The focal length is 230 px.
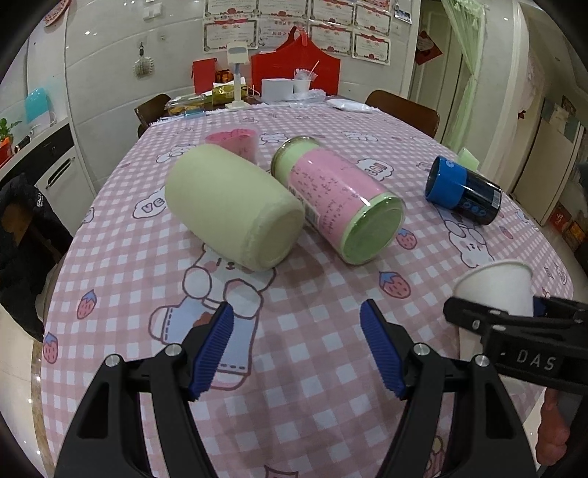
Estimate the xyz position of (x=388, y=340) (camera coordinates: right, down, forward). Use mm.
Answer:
(37, 38, 80)

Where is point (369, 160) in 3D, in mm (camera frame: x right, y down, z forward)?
(124, -145, 353)

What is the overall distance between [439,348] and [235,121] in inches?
22.90

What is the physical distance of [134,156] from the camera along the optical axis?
0.349 meters

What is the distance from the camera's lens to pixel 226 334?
10.2 centimetres

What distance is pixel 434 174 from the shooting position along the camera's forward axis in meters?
0.266

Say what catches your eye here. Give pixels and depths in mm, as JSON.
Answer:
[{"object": "pink cup", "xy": [235, 141], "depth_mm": 219}, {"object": "pale green cylinder", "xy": [235, 205], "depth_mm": 140}]

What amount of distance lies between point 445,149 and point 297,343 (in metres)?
0.637

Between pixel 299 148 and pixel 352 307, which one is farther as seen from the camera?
pixel 299 148

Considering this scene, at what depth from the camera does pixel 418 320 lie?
0.507 feet

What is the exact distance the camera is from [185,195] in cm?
15.5

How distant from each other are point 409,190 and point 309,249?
0.650ft

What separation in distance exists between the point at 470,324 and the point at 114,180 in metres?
0.480

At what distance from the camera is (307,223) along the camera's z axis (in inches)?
8.87

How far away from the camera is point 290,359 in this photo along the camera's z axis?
0.437 feet

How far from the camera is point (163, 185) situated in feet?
0.890

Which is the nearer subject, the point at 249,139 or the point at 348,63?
the point at 249,139

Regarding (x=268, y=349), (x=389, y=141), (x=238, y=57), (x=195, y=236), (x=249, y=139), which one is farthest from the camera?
(x=238, y=57)
